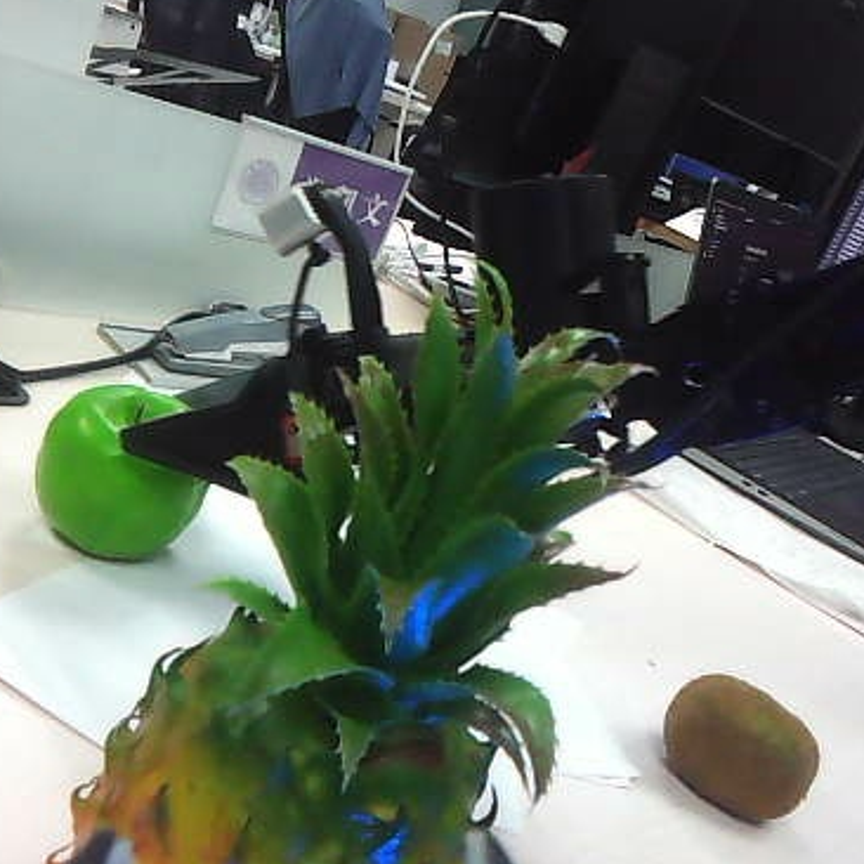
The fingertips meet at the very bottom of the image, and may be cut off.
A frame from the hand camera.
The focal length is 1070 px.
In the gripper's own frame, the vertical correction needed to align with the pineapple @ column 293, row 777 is 10.1 cm down.
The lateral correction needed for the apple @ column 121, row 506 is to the left.
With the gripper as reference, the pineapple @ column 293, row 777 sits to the left.
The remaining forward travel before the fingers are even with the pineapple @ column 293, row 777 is 10.1 cm.
